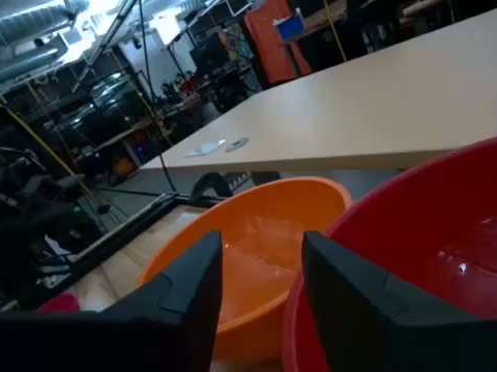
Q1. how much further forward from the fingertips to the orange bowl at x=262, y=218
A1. 271 millimeters.

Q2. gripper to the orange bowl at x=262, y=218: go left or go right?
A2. Right.

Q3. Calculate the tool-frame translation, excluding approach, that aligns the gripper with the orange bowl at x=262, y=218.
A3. Right 30 millimeters; down 122 millimeters.

